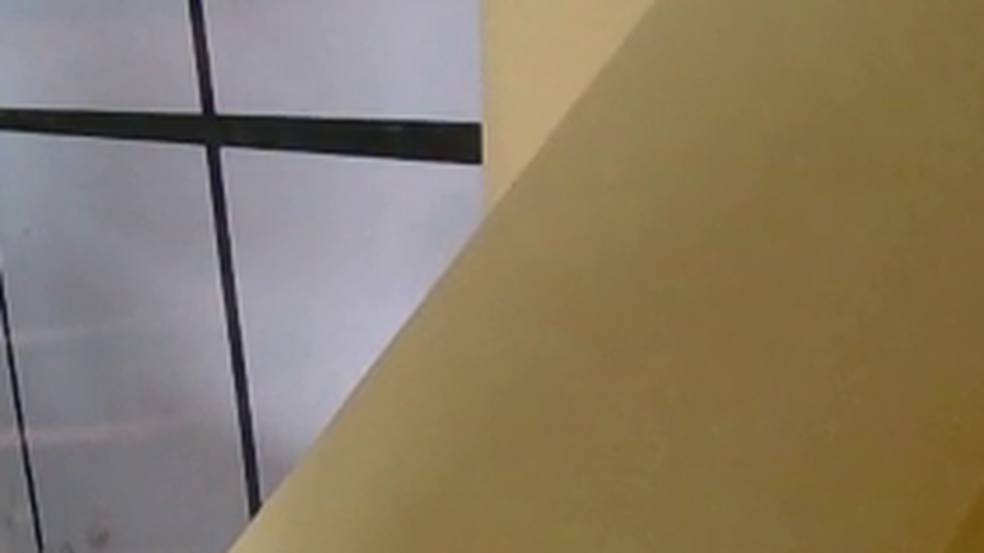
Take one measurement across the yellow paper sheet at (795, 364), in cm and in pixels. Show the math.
Actual span ≈ 3.2 cm
Edges: (533, 163), (972, 500)
Apparent span = sqrt((972 - 533)^2 + (500 - 163)^2) = 553 px
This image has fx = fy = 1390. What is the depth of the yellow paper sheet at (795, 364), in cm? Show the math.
Depth = focal length * actual span / apparent span = 1390 * 3.2 / 553 = 8.0 cm
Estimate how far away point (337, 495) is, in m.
0.088
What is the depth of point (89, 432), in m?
0.231
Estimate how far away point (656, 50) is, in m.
0.078
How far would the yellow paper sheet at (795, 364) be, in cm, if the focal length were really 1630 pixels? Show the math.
Depth = focal length * actual span / apparent span = 1630 * 3.2 / 553 = 9.4 cm
